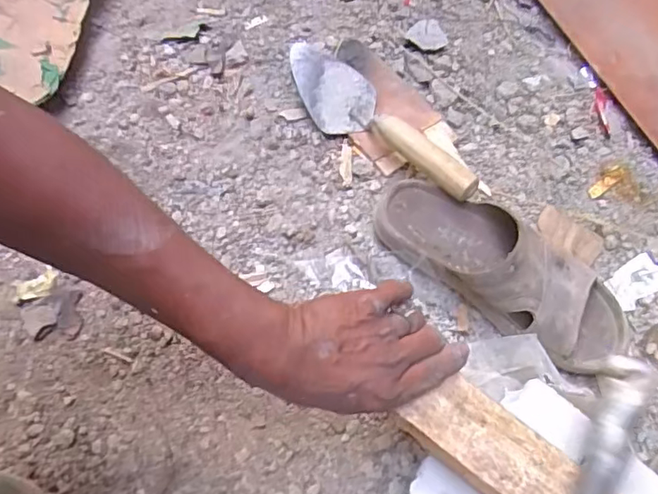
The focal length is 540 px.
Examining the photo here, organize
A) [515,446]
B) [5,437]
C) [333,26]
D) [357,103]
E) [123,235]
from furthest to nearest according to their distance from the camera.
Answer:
[333,26] > [357,103] > [5,437] > [515,446] > [123,235]

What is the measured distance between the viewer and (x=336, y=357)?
1.209 feet

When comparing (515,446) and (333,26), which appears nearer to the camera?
(515,446)

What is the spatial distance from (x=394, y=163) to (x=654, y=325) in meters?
0.33

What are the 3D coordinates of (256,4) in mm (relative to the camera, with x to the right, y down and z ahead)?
(-99, -331, 741)

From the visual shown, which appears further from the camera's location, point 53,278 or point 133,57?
point 133,57

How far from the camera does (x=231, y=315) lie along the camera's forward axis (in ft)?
1.14

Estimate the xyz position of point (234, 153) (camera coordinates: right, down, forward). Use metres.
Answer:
(-0.112, -0.111, 0.648)

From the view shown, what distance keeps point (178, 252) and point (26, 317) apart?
304mm

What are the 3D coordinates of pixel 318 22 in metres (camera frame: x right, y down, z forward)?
(-0.014, -0.302, 0.728)

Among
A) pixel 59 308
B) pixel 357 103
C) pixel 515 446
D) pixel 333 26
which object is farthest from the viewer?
pixel 333 26

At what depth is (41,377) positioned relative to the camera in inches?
20.79

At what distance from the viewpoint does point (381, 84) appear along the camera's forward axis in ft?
2.20

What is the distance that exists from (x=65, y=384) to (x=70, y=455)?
66 mm

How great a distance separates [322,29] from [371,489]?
0.56 metres

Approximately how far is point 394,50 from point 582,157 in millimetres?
270

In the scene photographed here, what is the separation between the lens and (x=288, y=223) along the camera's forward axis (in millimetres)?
609

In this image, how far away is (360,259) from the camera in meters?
0.58

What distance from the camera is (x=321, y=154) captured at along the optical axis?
25.47 inches

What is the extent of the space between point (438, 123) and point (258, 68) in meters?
0.24

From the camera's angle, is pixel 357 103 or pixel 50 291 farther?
pixel 357 103

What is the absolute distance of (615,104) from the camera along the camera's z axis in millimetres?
653

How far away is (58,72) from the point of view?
0.64 m
